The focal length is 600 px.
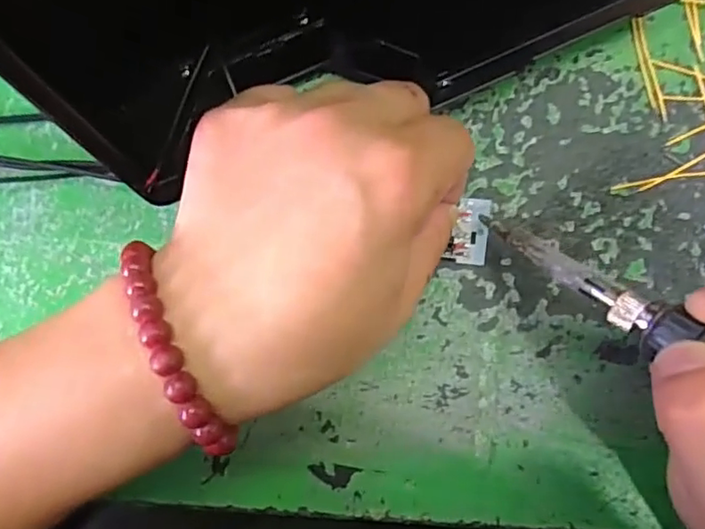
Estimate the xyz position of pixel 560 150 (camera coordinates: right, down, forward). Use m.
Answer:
(0.079, -0.043, 0.226)

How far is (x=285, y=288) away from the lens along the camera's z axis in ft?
0.50

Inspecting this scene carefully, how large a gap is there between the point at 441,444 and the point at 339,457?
0.04 m

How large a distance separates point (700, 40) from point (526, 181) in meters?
0.08

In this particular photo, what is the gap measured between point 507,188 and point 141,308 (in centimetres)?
14.2

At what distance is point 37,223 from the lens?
0.742 ft

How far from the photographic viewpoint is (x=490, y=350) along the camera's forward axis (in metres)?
0.23

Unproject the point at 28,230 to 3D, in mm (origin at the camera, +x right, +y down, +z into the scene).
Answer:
(-123, -13, 227)

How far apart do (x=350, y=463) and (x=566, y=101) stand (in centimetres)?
16.2

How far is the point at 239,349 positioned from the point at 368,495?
0.369 feet

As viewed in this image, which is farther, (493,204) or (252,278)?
(493,204)

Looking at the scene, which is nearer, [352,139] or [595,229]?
[352,139]

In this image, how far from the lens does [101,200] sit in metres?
0.23

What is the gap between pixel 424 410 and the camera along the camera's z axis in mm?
232

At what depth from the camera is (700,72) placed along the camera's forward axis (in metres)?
0.22

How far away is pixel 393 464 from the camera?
23.3 centimetres

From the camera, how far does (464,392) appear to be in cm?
23.1

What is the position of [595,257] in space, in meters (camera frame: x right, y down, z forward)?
(0.094, -0.003, 0.230)

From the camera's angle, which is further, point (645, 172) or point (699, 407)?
point (645, 172)

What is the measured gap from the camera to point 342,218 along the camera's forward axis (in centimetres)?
15.2

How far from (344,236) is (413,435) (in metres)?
0.11
